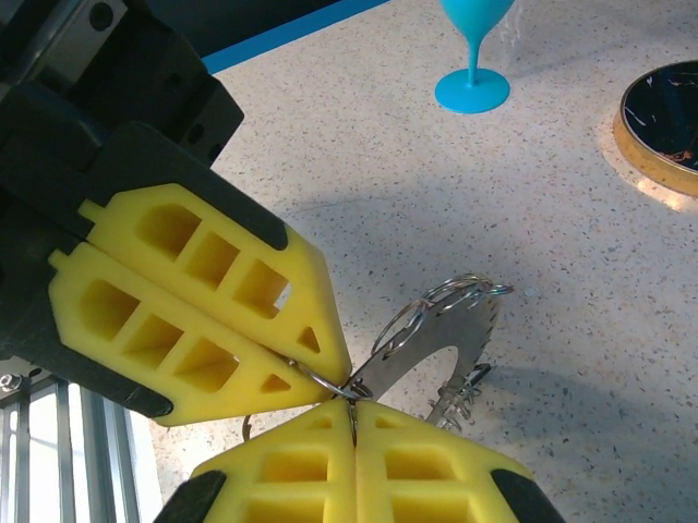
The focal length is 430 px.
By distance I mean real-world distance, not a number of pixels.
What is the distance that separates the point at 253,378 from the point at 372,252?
0.258 meters

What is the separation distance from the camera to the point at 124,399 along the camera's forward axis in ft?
0.296

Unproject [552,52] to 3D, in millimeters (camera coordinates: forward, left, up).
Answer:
(455, -217, 230)

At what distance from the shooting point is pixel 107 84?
0.107 metres

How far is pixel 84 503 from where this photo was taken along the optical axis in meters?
0.273

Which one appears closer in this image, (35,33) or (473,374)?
(35,33)

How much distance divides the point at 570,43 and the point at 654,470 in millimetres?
428

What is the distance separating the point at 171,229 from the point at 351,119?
15.22 inches

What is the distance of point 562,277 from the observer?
12.05 inches

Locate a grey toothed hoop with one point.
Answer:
(436, 343)

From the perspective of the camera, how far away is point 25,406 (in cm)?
32.0

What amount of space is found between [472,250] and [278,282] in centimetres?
25.7

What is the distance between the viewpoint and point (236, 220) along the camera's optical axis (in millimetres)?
91

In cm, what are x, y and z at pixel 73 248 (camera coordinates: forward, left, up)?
(8.7, 5.7, 0.3)

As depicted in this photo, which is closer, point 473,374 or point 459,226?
point 473,374

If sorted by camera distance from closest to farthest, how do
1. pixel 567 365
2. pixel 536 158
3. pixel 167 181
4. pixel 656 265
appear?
pixel 167 181
pixel 567 365
pixel 656 265
pixel 536 158

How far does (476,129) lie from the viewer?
0.408 m

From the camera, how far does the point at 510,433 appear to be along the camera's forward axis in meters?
0.254
